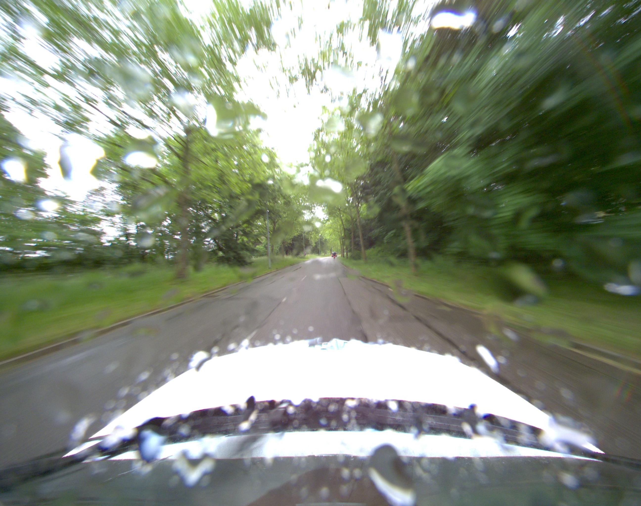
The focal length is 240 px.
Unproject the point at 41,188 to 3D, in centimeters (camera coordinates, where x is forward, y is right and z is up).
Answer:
(1891, -2234, 489)

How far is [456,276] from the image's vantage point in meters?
9.50

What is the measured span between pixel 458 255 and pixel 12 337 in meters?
14.7

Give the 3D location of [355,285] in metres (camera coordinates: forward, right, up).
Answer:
(11.37, 1.45, -1.60)

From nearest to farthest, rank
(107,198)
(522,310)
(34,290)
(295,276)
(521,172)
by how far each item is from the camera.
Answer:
(522,310) < (521,172) < (34,290) < (295,276) < (107,198)

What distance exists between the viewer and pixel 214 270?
17884 mm

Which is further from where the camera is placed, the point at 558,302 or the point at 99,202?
the point at 99,202

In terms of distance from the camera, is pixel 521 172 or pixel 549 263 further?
pixel 549 263

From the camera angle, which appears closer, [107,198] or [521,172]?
[521,172]

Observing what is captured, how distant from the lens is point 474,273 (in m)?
8.46

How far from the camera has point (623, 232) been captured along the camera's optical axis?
13.1ft

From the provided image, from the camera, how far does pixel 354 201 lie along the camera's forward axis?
22884 millimetres

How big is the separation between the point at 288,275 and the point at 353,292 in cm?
986

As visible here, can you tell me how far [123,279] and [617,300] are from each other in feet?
50.7

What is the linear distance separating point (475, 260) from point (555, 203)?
3.66m

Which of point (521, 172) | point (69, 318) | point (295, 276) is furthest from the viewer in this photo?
point (295, 276)

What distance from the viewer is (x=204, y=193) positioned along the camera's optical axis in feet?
39.3

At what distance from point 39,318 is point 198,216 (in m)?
14.9

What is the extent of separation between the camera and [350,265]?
23760mm

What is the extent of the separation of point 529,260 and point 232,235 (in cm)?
1969

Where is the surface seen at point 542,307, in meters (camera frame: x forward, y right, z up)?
(4.79, 4.35, -1.11)

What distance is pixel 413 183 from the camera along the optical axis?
6.09m

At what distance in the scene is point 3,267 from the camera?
21.0m
